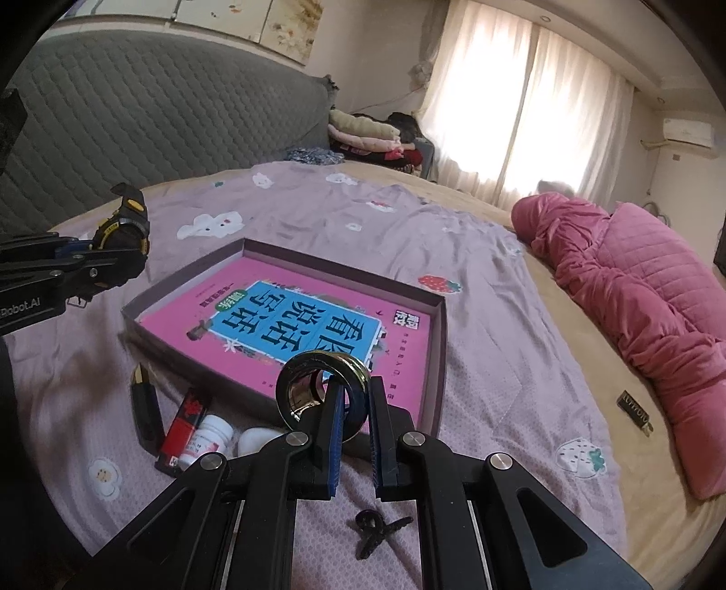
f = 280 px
1. The point at (x=244, y=309) nearer to the lens than the black hair clip at (x=377, y=531)? (yes/no)
No.
2. Checking: how far is the tape measure at (x=127, y=227) from the black hair clip at (x=377, y=531)? Reply in plain English.
Going straight from the tape measure at (x=127, y=227) to the black hair clip at (x=377, y=531) covers 23.8 cm.
3. Is the point at (x=242, y=379) nearer the camera than the tape measure at (x=127, y=227), or is it the reverse? Reply in plain English.
Comparing the point at (x=242, y=379) and the tape measure at (x=127, y=227), the smaller distance from the camera belongs to the tape measure at (x=127, y=227).
4. Give the 3D distance separating the grey headboard at (x=159, y=132) and the white pill bottle at (x=207, y=443). Reply in plain English.
The white pill bottle at (x=207, y=443) lies at a distance from the grey headboard at (x=159, y=132) of about 91.3 cm.
5. How far away from the viewer does the point at (x=219, y=438) sit? Reply in plain English.
From the lens, the point at (x=219, y=438) is about 16.5 cm away.
6. Is the black utility knife at (x=145, y=409) further back in the scene than the grey headboard at (x=159, y=132)? (yes/no)
No.
7. How much depth separates the point at (x=477, y=425) from the point at (x=207, y=107)? Reply in plain English.
The depth of the point at (x=207, y=107) exceeds that of the point at (x=477, y=425) by 47.4 cm.
